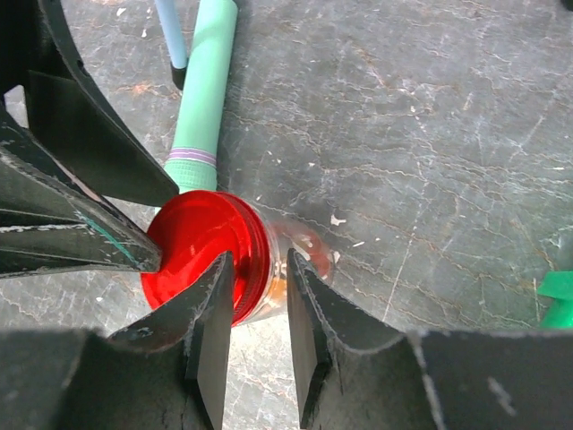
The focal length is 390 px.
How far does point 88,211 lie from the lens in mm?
144

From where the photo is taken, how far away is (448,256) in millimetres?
247

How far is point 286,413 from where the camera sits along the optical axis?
0.878 feet

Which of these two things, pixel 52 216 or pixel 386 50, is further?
pixel 386 50

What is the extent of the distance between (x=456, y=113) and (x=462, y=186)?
4.9 centimetres

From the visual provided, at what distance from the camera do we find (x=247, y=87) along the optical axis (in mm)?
317

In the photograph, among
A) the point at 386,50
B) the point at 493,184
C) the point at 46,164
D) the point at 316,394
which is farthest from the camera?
the point at 386,50

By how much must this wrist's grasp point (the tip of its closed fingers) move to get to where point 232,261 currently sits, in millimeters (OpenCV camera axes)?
(-9, -1, -12)

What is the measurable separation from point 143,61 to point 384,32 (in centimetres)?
22.3

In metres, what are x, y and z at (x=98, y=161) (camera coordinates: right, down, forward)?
(-0.097, -0.027, 0.193)

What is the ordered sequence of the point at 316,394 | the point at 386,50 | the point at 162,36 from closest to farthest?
the point at 316,394
the point at 386,50
the point at 162,36

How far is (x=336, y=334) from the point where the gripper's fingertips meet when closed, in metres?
0.078

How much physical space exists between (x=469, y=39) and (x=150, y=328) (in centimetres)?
27.5

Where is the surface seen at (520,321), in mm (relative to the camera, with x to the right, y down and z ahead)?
(134, 61, 229)

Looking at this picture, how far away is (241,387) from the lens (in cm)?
28.2

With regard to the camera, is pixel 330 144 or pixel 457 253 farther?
pixel 330 144

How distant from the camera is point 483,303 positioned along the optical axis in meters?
0.237

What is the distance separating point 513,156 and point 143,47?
0.327 m

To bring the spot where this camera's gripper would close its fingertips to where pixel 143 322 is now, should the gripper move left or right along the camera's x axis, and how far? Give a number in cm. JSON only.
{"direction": "left", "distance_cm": 2.0}

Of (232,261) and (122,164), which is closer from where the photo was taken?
(232,261)

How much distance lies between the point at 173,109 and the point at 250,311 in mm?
244

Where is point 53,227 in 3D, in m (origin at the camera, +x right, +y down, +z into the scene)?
(-0.092, 0.005, 0.146)

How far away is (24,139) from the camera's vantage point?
127 mm

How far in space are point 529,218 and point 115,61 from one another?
0.377m

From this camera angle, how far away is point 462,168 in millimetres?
252

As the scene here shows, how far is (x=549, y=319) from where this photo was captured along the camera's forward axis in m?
0.205

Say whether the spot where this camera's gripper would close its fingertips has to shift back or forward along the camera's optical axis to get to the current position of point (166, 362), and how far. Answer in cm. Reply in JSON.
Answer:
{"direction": "back", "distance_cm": 10.0}
